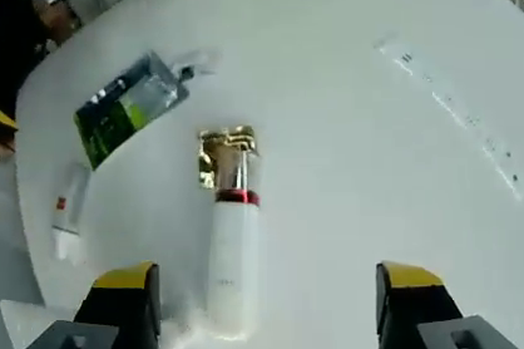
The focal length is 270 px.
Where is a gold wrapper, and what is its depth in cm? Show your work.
Pixel: (228, 152)
Opposite edges: (198, 158), (257, 158)
Apparent size = 257 - 198 = 59 px
Physical size ~ 6.4 cm
Depth = focal length * physical size / apparent size = 270 * 6.4 / 59 = 29.3 cm
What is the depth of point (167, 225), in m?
0.251
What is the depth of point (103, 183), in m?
0.275
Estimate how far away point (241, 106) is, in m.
0.304
